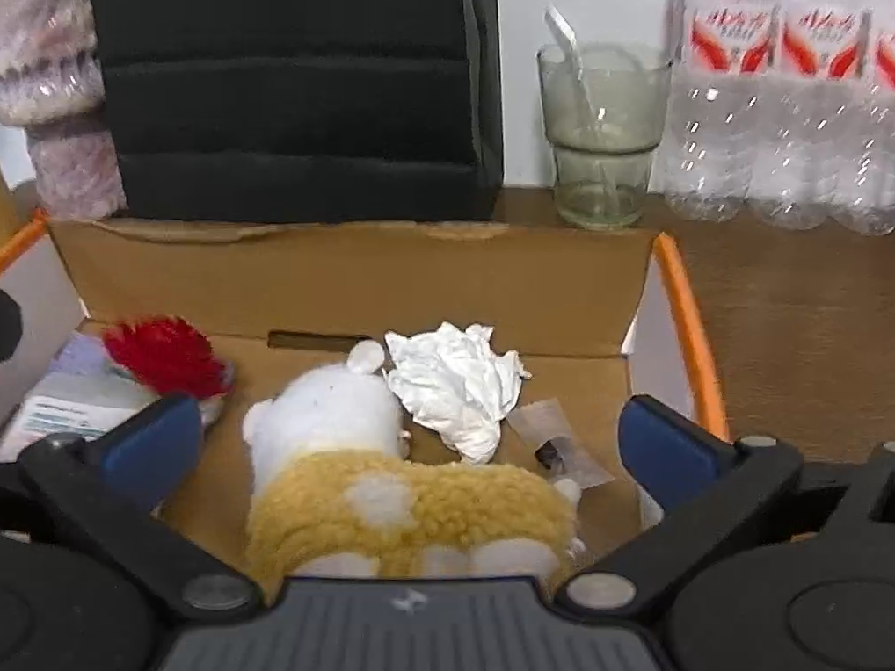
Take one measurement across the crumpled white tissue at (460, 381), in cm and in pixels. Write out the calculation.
Physical size: about 5.5 cm
Edges: (399, 334), (507, 417)
Size in pixels = sqrt((507 - 399)^2 + (417 - 334)^2) = 136 px
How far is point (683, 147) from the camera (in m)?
0.400
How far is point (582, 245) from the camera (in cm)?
28.0
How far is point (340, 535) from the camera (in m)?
0.169
